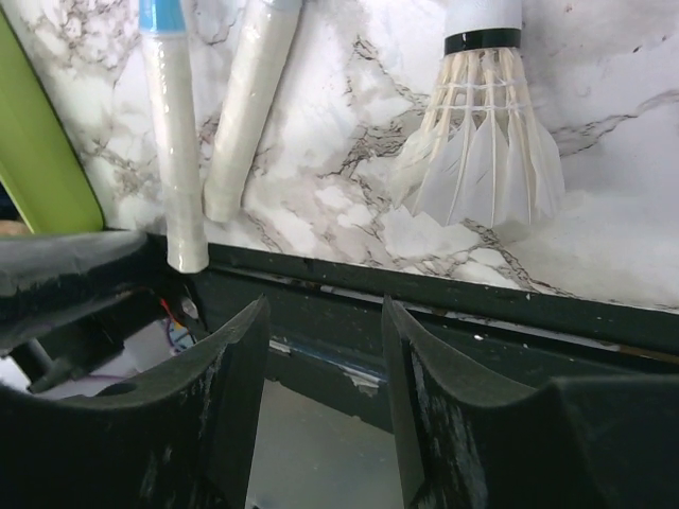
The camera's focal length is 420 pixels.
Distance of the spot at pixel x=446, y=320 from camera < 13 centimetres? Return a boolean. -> False
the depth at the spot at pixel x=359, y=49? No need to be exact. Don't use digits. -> Twenty centimetres.
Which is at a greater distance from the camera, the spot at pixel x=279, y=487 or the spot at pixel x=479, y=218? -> The spot at pixel x=279, y=487.
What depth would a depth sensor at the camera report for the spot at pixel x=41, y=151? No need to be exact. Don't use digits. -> Forty-three centimetres.
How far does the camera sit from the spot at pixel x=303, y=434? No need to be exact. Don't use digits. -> Forty-five centimetres.
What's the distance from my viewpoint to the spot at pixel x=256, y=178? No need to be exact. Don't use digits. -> Twenty-nine centimetres.
